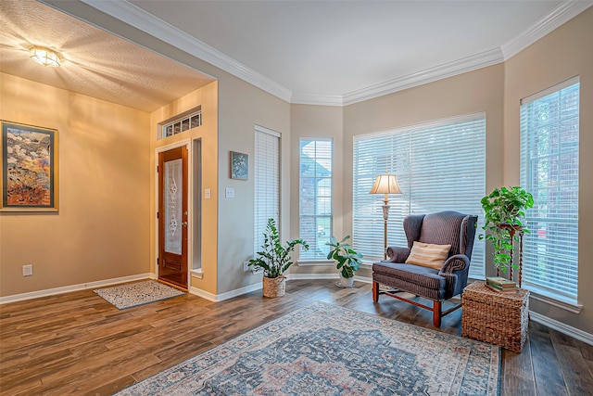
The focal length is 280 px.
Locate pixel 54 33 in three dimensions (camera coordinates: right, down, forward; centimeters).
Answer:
(-217, -147, 251)

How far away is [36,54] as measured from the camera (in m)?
2.71

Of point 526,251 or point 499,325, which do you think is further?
point 526,251

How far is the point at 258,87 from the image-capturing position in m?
3.99

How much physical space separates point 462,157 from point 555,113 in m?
0.96

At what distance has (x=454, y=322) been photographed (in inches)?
111

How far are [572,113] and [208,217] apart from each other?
155 inches

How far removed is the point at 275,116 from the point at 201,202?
1.70m

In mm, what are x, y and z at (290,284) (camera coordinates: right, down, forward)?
(-90, 1286, 4180)

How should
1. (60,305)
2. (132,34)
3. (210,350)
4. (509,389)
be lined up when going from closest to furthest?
1. (509,389)
2. (210,350)
3. (132,34)
4. (60,305)

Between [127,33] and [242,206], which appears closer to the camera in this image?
[127,33]

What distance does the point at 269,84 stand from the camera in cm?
409

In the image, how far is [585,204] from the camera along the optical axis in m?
2.45

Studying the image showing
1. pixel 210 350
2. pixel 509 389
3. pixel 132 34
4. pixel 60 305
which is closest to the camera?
pixel 509 389

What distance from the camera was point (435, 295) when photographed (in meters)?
2.68

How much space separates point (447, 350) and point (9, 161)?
16.5 feet

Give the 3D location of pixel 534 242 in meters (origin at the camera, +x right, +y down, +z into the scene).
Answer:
(2.52, 0.47, 2.97)

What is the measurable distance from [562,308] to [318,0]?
3583 mm

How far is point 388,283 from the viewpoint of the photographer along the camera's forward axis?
10.3ft

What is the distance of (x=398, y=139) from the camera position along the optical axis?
4090 mm

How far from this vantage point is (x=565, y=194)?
266 centimetres

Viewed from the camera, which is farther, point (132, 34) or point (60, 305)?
point (60, 305)

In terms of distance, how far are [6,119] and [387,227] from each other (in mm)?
5067
